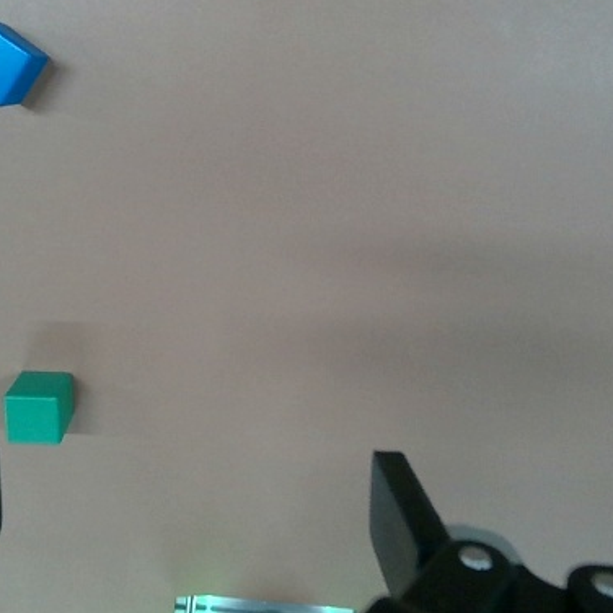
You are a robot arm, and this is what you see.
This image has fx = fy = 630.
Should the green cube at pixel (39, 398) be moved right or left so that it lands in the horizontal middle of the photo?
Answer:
right
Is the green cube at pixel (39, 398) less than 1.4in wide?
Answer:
Nope.
